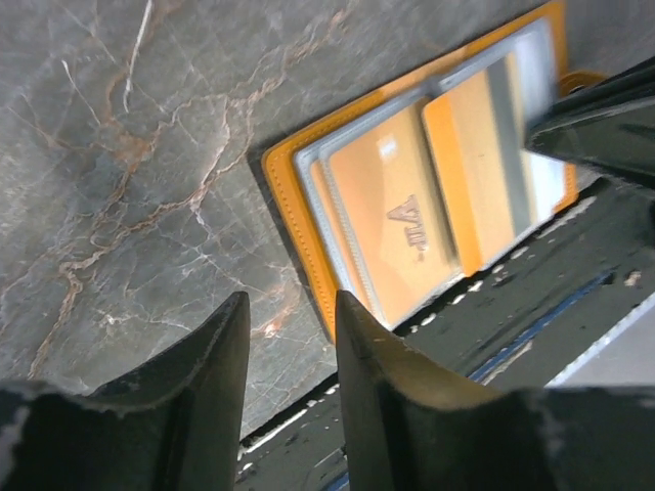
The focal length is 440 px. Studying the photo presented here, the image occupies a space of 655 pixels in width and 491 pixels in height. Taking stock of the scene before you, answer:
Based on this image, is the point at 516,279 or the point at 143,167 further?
the point at 516,279

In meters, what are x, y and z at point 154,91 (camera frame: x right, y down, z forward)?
(-0.056, -0.050, 0.139)

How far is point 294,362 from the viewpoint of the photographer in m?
0.202

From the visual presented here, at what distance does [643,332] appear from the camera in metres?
0.352

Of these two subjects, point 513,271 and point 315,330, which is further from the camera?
point 513,271

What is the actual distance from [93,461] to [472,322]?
0.777 ft

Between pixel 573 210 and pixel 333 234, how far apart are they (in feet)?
0.549

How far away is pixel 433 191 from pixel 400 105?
0.135 feet

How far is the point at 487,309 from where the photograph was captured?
25.6 cm

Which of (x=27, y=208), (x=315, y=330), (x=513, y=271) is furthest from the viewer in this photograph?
(x=513, y=271)

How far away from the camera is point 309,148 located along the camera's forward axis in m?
0.161

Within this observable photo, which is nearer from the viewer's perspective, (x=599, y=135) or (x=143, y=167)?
(x=143, y=167)

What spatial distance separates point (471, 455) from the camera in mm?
45

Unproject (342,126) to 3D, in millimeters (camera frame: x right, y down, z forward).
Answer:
(5, -46, 170)

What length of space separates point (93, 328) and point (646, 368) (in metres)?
0.415

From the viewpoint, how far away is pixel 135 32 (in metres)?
0.131

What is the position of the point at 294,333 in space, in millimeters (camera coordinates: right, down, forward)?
(-15, 39, 197)

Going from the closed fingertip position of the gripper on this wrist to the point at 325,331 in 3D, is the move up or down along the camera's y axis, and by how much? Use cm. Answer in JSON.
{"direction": "down", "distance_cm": 2.1}

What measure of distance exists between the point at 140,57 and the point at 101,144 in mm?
30

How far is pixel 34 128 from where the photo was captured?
126mm

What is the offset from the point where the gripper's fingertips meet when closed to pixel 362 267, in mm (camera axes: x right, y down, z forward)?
(27, -10, 38)

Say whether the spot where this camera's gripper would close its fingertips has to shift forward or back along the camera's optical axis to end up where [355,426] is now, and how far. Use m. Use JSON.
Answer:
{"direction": "back", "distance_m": 0.048}

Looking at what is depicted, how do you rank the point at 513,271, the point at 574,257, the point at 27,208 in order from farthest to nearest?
the point at 574,257
the point at 513,271
the point at 27,208

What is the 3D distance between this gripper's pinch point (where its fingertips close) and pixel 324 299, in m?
0.044

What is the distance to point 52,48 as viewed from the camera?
0.401 ft

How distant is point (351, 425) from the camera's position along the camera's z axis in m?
0.109

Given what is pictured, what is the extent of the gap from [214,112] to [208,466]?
11.3cm
